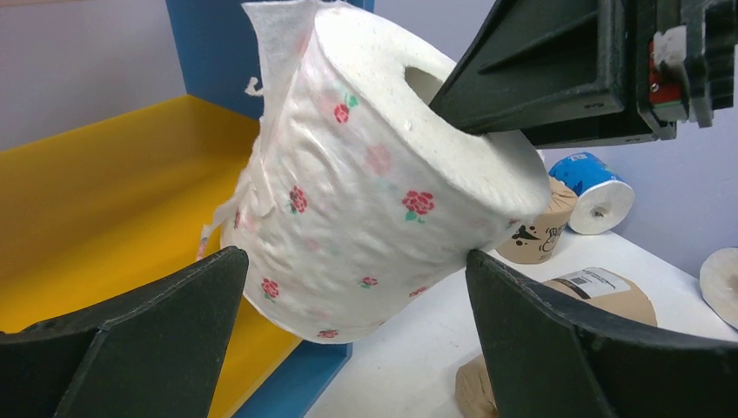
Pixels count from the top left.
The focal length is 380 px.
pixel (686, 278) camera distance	23.2 inches
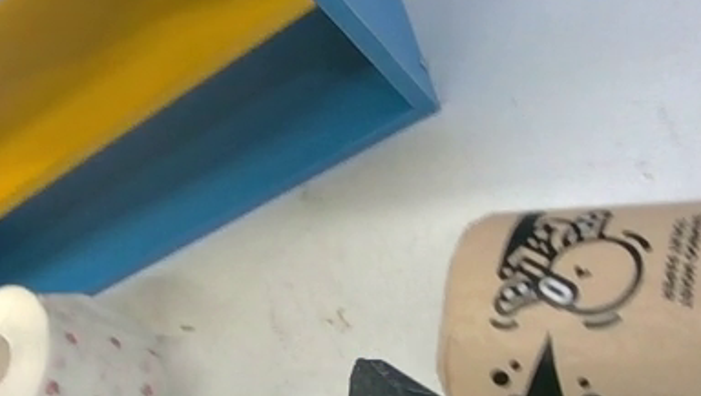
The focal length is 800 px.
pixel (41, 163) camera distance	19.2 inches
